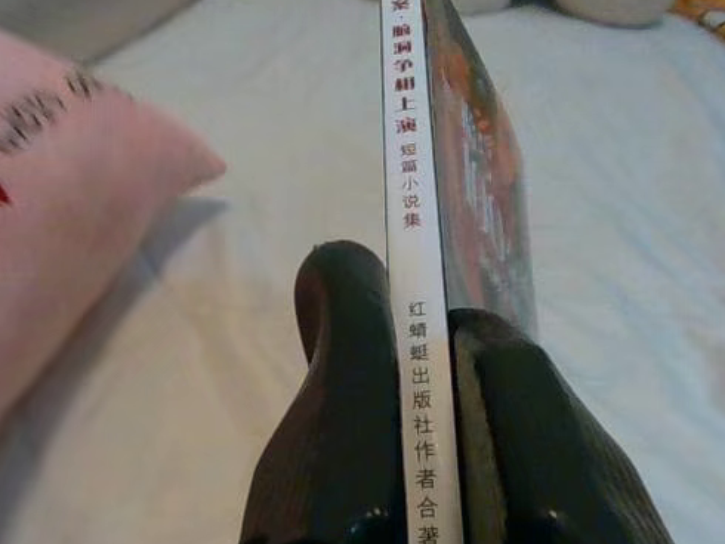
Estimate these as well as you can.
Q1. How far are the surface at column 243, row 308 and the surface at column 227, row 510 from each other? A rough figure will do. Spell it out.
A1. one hundred twenty-six millimetres

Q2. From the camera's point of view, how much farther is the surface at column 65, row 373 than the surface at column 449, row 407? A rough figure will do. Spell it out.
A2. two hundred sixteen millimetres

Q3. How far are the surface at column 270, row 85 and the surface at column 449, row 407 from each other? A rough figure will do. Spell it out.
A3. five hundred seventy-six millimetres

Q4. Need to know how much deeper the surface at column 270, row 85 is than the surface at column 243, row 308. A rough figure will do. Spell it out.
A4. two hundred sixty-five millimetres

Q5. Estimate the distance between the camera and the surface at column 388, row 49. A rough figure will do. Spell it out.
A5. one hundred seven millimetres

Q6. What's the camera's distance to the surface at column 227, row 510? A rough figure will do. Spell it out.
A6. two hundred thirty-nine millimetres

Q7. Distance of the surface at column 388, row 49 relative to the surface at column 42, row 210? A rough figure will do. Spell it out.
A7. one hundred eighty-eight millimetres

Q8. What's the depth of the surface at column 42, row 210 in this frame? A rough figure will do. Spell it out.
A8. two hundred forty-one millimetres

